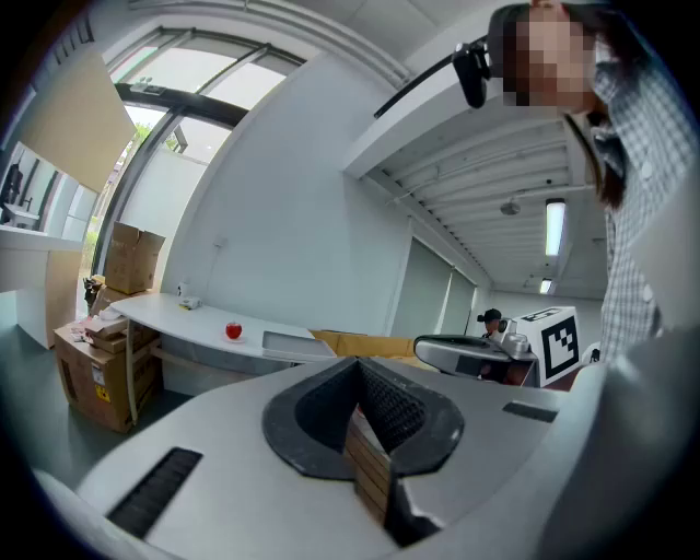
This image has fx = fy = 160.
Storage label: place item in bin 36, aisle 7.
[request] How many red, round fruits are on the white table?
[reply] There is one red, round fruit on the table.
[request] the depth at the apple near 233,330? Roughly is fine. Write numbers in words.
[reply] Sixty-six centimetres.
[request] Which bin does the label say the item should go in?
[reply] Bin 36.
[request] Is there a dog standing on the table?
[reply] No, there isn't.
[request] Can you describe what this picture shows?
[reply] A fisheye view from a gripper shows a bright white room with a long table, cardboard boxes by a tall window, and a person in a checked shirt standing close by on the right.
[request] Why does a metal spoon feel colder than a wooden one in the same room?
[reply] Metal conducts heat away from your hand faster than wood does.
[request] What's the depth to the surface at 273,258? Roughly is fine. Write numbers in words.
[reply] One hundred thirty-one centimetres.
